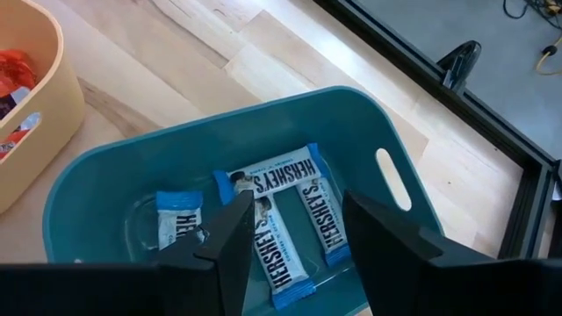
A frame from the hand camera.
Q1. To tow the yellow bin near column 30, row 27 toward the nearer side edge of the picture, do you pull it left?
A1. yes

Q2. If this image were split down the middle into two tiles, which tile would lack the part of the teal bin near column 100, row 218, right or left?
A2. right

